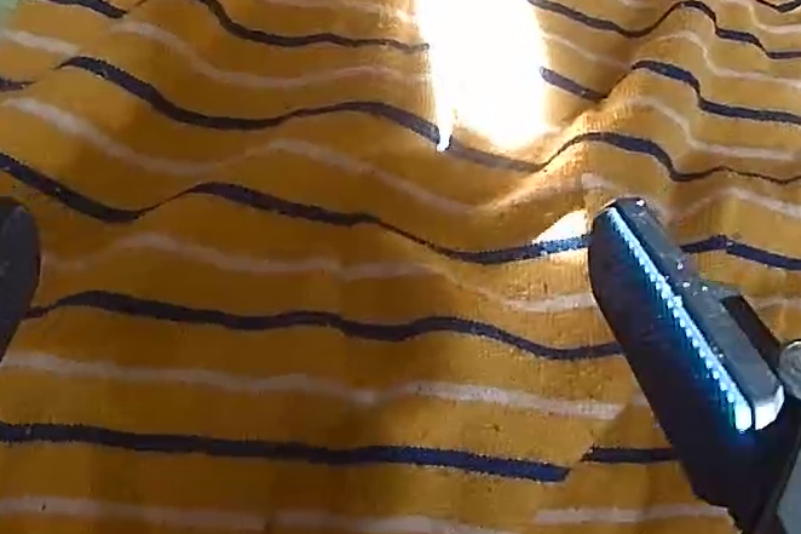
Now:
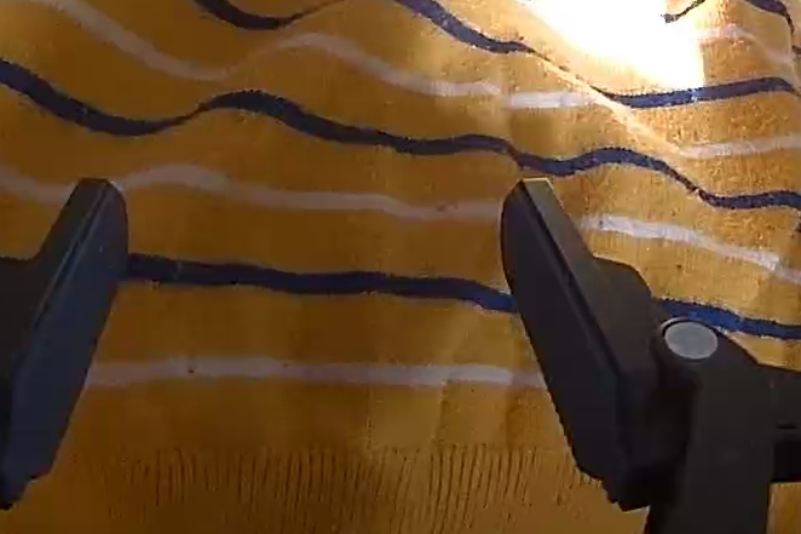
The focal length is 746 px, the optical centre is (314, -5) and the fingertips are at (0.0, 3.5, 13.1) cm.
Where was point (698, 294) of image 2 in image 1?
[516, 452]
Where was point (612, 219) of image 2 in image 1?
[432, 385]
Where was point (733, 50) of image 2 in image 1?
[586, 200]
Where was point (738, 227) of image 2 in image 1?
[574, 379]
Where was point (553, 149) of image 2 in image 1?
[385, 317]
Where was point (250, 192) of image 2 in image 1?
[89, 370]
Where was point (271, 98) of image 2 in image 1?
[107, 294]
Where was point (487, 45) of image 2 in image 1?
[323, 222]
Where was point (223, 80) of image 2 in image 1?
[75, 272]
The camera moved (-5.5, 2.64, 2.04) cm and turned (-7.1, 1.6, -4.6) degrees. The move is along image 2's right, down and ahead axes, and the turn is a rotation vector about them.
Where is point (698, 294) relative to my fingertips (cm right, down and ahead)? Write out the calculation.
Same point in image 1: (516, 452)
Lens distortion: too large to triangulate
Depth by eye ≈ 15.6 cm
Right of the camera ≈ 9.5 cm
Down from the camera ≈ 7.4 cm
Offset = (right, down, depth) − fingertips = (9.5, 7.4, 15.6) − (0.0, 3.5, 13.1) = (9.5, 3.9, 2.5) cm
Between the fingers? no
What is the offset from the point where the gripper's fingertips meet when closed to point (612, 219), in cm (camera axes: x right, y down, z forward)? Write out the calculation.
Same point in image 1: (432, 385)
Lens distortion: too large to triangulate
Depth by eye ≈ 16.7 cm
Right of the camera ≈ 7.3 cm
Down from the camera ≈ 5.5 cm
Offset = (right, down, depth) − fingertips = (7.3, 5.5, 16.7) − (0.0, 3.5, 13.1) = (7.3, 2.0, 3.6) cm
Between the fingers? no
